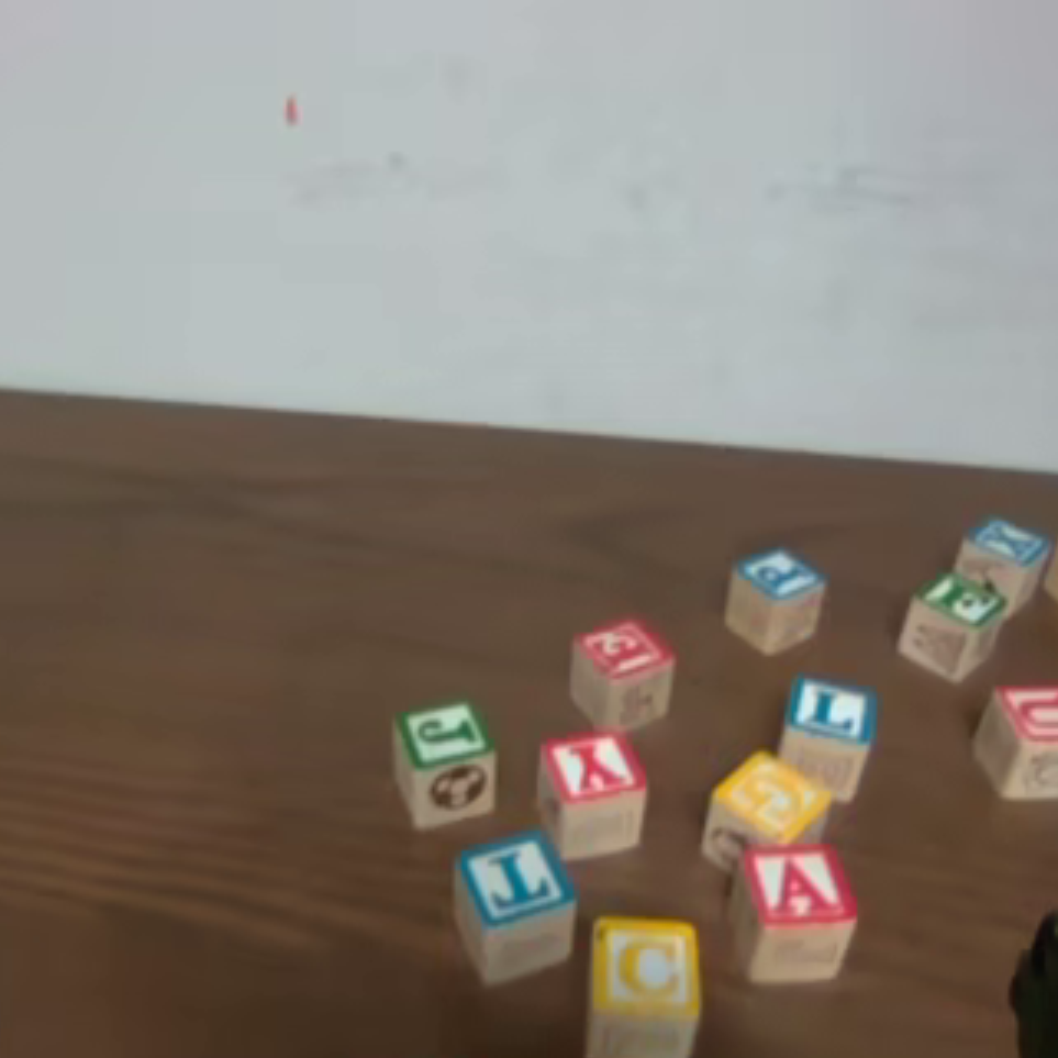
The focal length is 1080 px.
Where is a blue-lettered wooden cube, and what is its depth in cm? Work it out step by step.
Position in the image: (512, 894)
Edges: (496, 840), (534, 970)
Size in pixels = sqrt((534 - 496)**2 + (970 - 840)**2) = 135 px
True size ~ 4.2 cm
Distance = focal length * true size / size in pixels = 1080 * 4.2 / 135 = 33.6 cm
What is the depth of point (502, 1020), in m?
0.324
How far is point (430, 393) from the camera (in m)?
0.618
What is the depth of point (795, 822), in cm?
35.0
